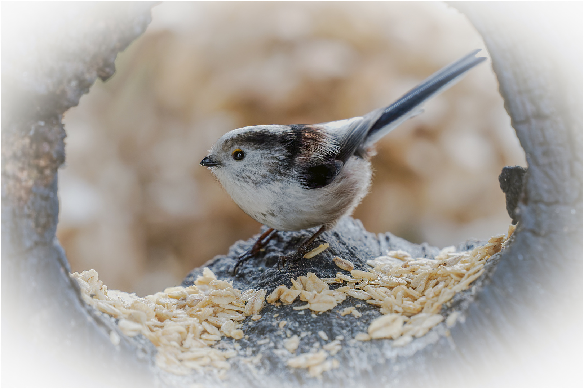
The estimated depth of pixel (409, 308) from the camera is 6 in.
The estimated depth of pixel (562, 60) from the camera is 5 in.
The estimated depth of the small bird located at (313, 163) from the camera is 7 in.
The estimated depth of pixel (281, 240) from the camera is 8 in.
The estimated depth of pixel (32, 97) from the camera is 5 in.
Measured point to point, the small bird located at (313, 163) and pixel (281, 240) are 2 in apart.
